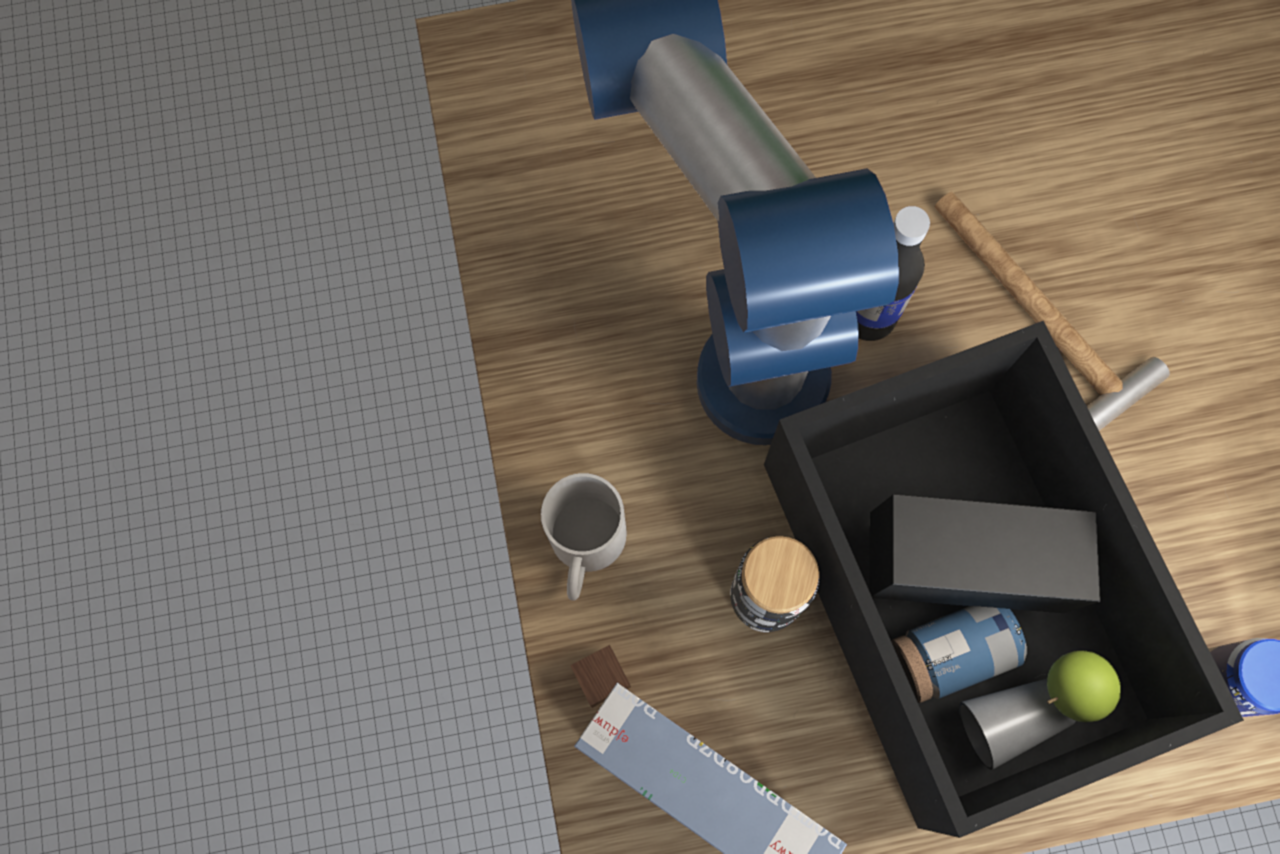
> What's the distance from my viewpoint to the box @ [983, 554]? Reply in plain English.
1.1 m, roughly.
> depth from camera for the cube @ [599, 675]
Reply in plain English.
The camera is 1.2 m from the cube @ [599, 675].
> I'd like the distance from the camera to the mug @ [584, 525]. Reply in plain English.
About 1.3 m from the camera.
> From the camera, how far is the jar @ [960, 650]? Reply in plain English.
Roughly 1.2 m.
